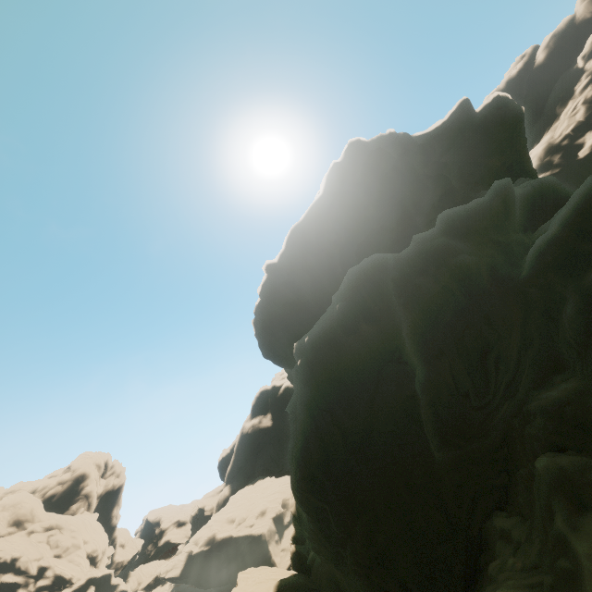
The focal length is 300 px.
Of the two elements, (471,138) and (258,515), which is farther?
(258,515)

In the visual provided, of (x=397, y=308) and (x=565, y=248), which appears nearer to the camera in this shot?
(x=565, y=248)

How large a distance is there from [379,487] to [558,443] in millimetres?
8172

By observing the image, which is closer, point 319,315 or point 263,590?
point 263,590

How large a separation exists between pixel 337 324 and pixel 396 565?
11.8 metres

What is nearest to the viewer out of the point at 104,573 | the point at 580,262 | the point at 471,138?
the point at 580,262

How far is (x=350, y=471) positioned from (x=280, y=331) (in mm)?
29336

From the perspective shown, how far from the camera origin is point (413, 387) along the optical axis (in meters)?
16.3

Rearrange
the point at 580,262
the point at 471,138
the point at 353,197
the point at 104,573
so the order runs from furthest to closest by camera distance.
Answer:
the point at 104,573 → the point at 471,138 → the point at 353,197 → the point at 580,262

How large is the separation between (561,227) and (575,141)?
7500cm

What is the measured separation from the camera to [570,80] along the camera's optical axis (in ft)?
224

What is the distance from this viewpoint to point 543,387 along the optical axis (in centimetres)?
1425

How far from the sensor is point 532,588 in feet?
29.5

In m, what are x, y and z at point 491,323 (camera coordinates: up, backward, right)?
(-1.26, -13.68, 9.04)

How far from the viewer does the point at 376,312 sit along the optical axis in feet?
55.1

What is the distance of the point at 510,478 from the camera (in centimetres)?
1498

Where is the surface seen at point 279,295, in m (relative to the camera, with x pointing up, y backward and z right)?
(0.07, -44.72, -2.45)

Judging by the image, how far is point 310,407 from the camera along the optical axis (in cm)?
1727

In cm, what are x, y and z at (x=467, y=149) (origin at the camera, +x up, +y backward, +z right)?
(1927, -3891, 2255)

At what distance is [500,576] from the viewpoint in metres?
10.8

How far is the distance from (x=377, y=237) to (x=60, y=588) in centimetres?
8646

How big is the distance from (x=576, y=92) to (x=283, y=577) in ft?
337

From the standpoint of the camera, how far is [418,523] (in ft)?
48.1
